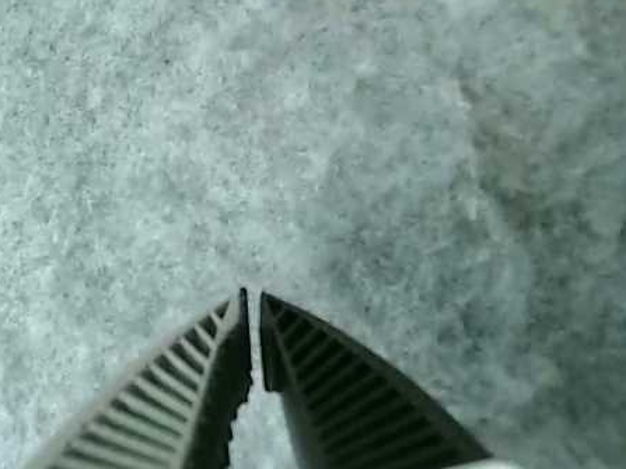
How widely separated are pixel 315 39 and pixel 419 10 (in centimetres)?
2.5

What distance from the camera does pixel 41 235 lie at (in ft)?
0.58

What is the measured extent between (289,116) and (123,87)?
0.05 meters

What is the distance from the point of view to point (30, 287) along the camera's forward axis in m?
0.18

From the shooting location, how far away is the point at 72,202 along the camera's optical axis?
0.17m

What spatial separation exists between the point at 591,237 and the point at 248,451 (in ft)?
0.29

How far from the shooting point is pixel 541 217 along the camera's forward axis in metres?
0.14

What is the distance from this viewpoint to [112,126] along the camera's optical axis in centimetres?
17.1

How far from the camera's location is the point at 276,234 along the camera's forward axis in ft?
0.50

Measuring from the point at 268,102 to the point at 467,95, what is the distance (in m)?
0.05

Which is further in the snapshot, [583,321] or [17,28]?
[17,28]

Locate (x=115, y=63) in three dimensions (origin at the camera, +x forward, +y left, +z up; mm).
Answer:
(173, 55, 47)

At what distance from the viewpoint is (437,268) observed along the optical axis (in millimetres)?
141

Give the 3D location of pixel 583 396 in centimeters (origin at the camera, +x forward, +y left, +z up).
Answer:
(13.2, -5.4, -3.3)

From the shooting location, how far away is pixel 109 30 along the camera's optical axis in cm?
17.6

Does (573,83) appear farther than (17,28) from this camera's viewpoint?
No

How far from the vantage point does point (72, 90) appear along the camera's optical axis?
0.18 metres

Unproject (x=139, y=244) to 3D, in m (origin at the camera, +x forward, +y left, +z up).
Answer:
(0.166, 0.046, -0.003)

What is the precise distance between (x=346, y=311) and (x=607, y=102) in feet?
0.23
